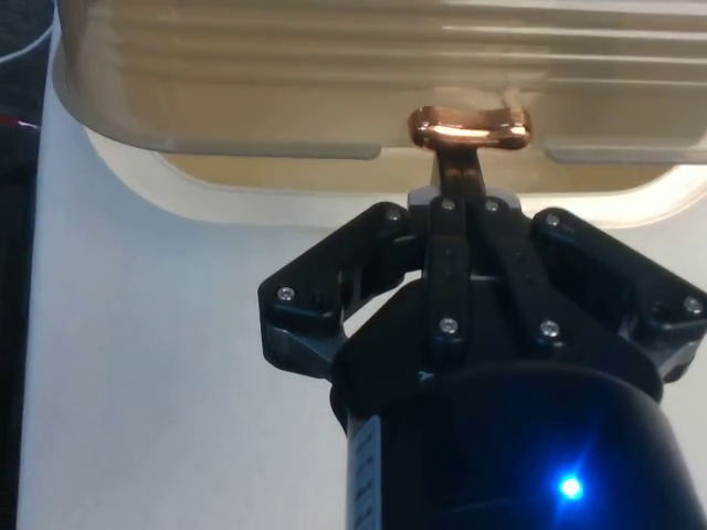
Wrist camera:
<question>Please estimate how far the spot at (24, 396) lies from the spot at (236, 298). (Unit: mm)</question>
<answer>Just about 189 mm.</answer>
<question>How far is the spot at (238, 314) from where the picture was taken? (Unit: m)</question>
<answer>0.522 m from the camera.</answer>
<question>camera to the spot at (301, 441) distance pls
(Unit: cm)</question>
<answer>Estimated at 55.4 cm.</answer>
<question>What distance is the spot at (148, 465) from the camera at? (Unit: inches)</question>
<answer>Roughly 21.9 in.</answer>
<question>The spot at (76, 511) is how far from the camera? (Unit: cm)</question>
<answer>About 56.8 cm.</answer>
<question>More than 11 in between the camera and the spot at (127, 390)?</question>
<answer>yes</answer>
